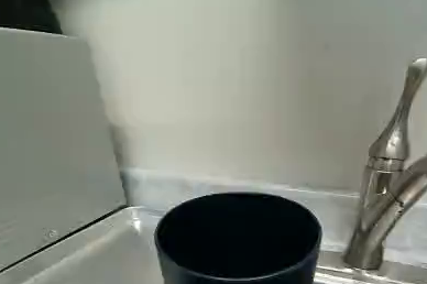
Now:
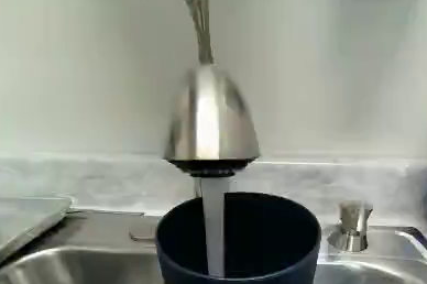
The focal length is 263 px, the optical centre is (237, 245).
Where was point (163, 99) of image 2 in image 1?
[324, 139]
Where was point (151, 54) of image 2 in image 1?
[323, 100]
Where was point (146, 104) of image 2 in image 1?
[307, 142]
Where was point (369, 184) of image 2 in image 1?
out of view
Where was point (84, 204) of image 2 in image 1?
hidden
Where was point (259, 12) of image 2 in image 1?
out of view
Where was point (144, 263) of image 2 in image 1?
out of view
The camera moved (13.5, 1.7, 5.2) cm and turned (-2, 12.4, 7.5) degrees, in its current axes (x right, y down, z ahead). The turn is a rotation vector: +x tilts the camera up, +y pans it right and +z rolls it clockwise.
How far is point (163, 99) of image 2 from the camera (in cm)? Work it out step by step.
Match in image 1: (324, 139)
Lens distortion: small
Without the rotation = (324, 139) rotated by (2, -12.4, -7.5) degrees = (251, 126)
Shift in x = 251 − 163 = 88 px
Pixels from centre = 251 − 237 = 14 px
Depth = (focal length × move right − pixels from centre × move ahead) / shift = (263 × 13.5 − 14 × 5.2) / 88 = (3550.5 − 72.8) / 88 = 3477.7 / 88 = 39.5 cm
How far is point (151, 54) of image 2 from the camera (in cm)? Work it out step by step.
Match in image 1: (323, 100)
Lens distortion: small
Without the rotation = (323, 100) rotated by (2, -12.4, -7.5) degrees = (245, 87)
Shift in x = 245 − 151 = 94 px
Pixels from centre = 245 − 237 = 8 px
Depth = (focal length × move right − pixels from centre × move ahead) / shift = (263 × 13.5 − 8 × 5.2) / 94 = (3550.5 − 41.6) / 94 = 3508.9 / 94 = 37.3 cm
